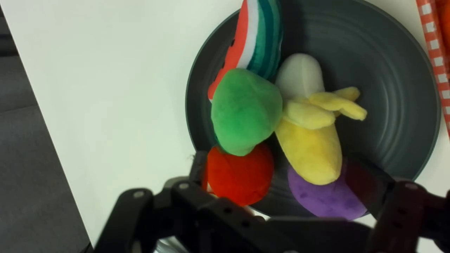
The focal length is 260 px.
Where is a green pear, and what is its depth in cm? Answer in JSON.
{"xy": [246, 110], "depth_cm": 20.3}
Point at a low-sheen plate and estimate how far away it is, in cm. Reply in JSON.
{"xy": [390, 59], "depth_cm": 23.5}
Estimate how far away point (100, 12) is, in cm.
36.0
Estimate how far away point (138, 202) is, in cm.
10.3
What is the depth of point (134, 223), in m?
0.091
